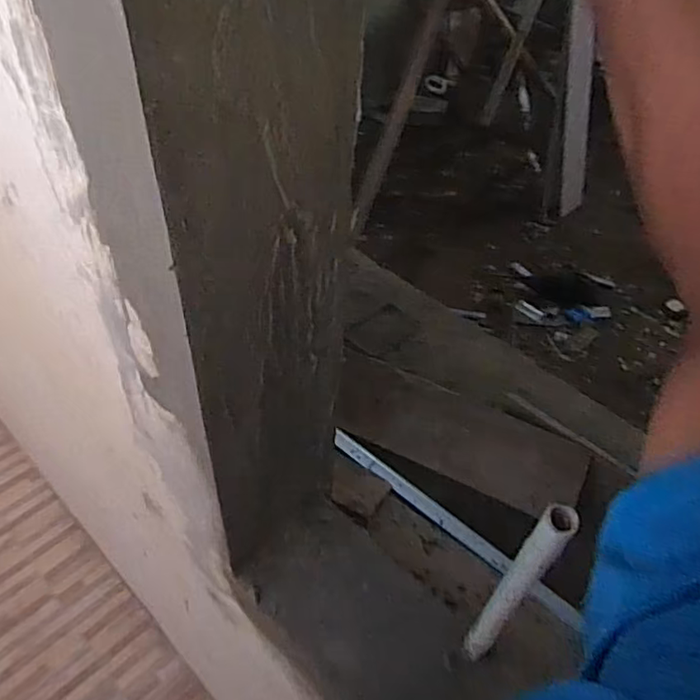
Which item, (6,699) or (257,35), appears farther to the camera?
(6,699)

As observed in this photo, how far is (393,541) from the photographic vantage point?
0.89 metres

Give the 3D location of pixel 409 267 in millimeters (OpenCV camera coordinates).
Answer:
(285, -397, 2959)

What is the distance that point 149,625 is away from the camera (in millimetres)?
1447

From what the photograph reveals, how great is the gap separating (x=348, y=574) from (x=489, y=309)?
2.25 m

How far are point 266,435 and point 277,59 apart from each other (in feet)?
1.08

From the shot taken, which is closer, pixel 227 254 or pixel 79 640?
pixel 227 254

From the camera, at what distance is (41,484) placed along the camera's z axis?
5.534 feet

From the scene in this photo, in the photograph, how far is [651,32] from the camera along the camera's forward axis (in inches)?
10.42

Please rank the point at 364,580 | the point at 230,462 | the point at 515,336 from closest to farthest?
1. the point at 230,462
2. the point at 364,580
3. the point at 515,336

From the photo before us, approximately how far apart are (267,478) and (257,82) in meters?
0.39

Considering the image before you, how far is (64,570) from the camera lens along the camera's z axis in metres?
1.53

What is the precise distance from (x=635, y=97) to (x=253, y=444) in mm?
403

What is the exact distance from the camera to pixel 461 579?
0.85m

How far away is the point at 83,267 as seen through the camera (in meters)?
0.50

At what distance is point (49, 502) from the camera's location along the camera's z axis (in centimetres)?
164.9

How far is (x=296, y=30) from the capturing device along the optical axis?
34.4cm

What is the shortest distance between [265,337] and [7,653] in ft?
4.44

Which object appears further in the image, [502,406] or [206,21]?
[502,406]

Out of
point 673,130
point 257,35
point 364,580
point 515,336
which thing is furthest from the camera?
point 515,336

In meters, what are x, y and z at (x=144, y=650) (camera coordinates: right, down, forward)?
(-0.474, 0.695, 1.413)

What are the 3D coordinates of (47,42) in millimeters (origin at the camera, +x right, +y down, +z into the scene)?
(-170, -173, 344)

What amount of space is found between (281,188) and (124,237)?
0.361ft
